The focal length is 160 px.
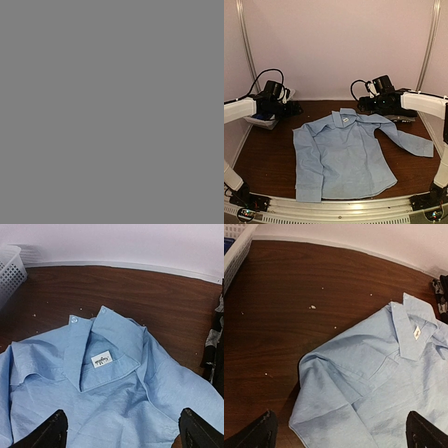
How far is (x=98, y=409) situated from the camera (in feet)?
0.776

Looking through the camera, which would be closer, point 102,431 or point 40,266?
point 102,431

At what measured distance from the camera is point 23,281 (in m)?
0.458

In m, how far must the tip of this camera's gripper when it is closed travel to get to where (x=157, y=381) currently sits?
0.125

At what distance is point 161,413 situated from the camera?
207mm

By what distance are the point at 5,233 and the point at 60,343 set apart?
0.475 m

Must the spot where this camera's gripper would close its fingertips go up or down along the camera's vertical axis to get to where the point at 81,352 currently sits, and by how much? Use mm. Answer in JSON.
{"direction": "up", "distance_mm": 26}

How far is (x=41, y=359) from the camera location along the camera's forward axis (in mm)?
290

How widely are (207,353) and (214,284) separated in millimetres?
171

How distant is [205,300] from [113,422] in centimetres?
28.1

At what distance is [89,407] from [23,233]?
0.528 m

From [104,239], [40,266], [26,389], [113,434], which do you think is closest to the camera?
[113,434]

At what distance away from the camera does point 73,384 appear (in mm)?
277

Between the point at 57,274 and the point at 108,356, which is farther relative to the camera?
the point at 57,274

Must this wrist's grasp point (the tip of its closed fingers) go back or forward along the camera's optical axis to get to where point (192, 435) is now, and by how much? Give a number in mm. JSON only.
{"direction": "back", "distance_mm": 23}

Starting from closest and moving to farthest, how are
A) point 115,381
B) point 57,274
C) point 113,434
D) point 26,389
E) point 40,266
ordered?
point 113,434, point 115,381, point 26,389, point 57,274, point 40,266

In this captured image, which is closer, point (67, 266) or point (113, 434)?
point (113, 434)

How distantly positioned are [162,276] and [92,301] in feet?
0.549

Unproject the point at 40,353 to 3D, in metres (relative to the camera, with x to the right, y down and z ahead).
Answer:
(-0.146, 0.034, 0.299)

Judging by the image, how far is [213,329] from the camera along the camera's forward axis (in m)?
0.244

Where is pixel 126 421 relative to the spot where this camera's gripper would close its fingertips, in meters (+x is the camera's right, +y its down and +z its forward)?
(0.012, 0.067, 0.109)

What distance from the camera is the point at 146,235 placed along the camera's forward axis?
0.285 m

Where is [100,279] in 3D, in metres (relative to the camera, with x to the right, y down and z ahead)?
(-0.029, -0.137, 0.366)

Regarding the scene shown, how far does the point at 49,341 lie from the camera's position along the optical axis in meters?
0.315

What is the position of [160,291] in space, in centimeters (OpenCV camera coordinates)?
(10.1, -9.2, 31.0)

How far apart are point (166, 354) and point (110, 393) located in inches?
4.42

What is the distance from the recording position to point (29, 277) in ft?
1.522
